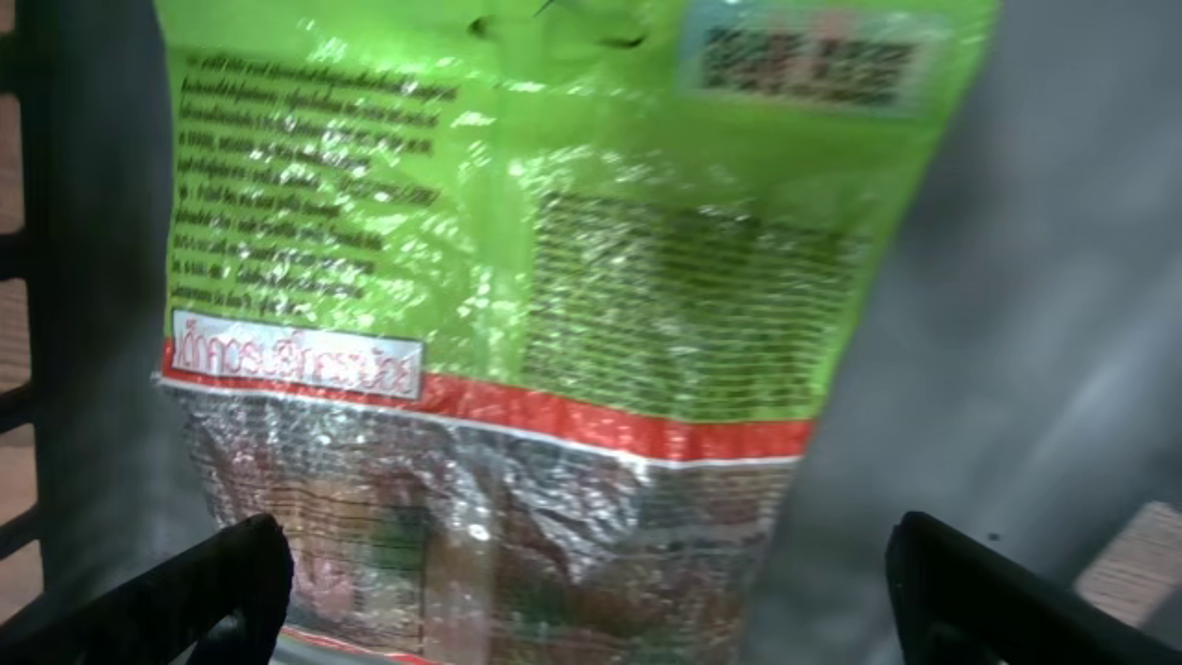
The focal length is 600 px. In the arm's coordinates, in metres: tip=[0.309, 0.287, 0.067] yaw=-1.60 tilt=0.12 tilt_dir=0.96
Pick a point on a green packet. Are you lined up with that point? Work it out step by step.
Green packet: at (540, 205)
Spot straight below the gripper: (600, 462)
Offset right in the image: about -0.011 m
Offset up in the image: about 0.049 m
Image right, in the arm's axes = (cos(yaw), sin(yaw)) = (cos(-1.60), sin(-1.60)) = (-0.029, -1.000)
Image up, in the arm's axes = (-sin(yaw), cos(yaw)) = (1.000, -0.029)
Move = offset right * image right + offset up * image up = -0.011 * (-0.029, -1.000) + 0.049 * (1.000, -0.029) = (0.049, 0.010) m
Target = tip + move = (0.309, 0.287) + (0.049, 0.010) = (0.358, 0.297) m
Length of the move = sqrt(0.049^2 + 0.010^2) = 0.050 m
Lined up (within 0.02 m)? 0.050 >= 0.02, so no
